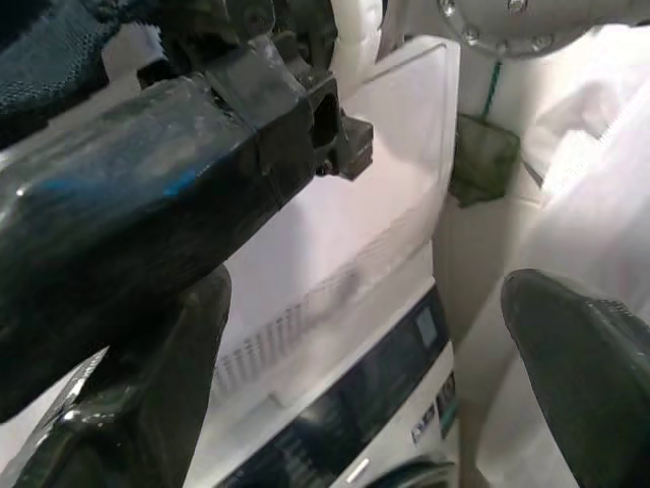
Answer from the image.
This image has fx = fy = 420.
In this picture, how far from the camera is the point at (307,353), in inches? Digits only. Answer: 12.4
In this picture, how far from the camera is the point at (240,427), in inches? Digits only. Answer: 11.7
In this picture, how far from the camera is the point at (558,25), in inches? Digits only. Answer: 5.0
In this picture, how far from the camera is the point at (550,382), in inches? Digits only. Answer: 3.2
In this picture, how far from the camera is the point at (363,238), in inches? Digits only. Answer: 11.5
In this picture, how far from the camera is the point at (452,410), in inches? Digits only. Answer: 19.2
